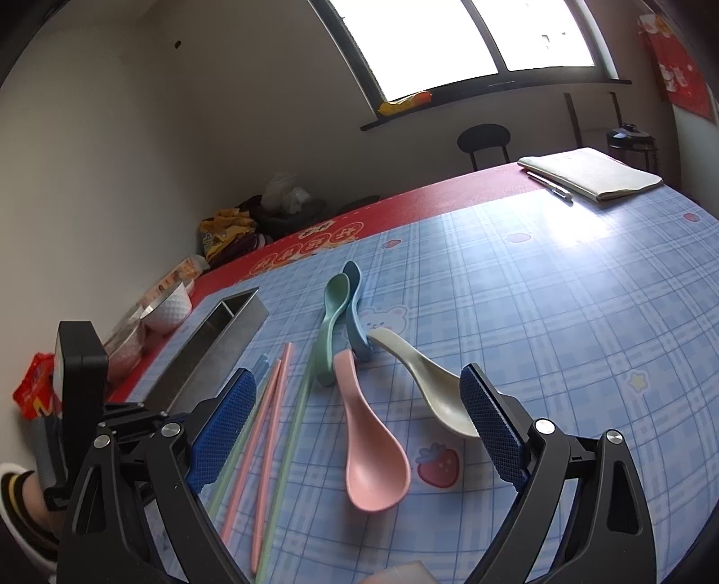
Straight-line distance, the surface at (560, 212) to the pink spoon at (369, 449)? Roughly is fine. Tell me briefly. Around 0.33 m, point to point.
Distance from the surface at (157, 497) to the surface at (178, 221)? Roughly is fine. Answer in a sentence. It comes to 1.25 m.
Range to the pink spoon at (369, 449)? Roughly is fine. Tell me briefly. Roughly 0.15 m.
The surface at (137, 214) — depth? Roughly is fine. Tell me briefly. 0.81 m, roughly.
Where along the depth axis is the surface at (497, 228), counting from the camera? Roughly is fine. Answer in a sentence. The surface at (497, 228) sits about 0.30 m away.
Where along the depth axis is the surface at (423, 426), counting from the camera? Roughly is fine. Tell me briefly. 0.15 m or so.
